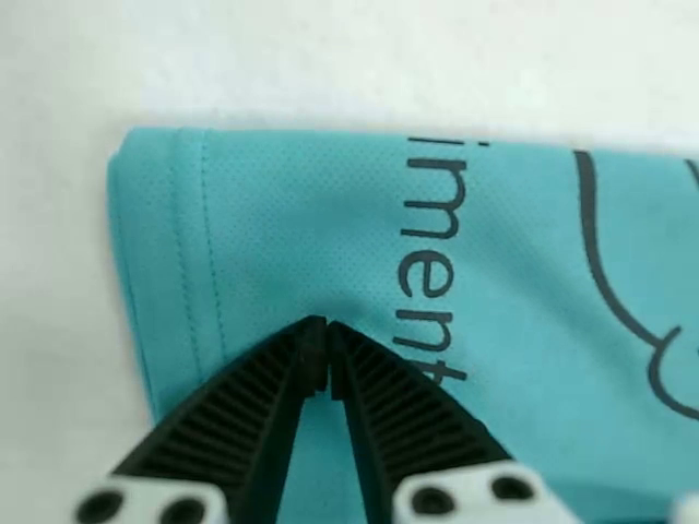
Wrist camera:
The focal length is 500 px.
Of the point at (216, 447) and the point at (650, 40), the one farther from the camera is the point at (650, 40).
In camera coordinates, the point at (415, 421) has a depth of 8.9 cm.
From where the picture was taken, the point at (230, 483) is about 7.9 cm away.
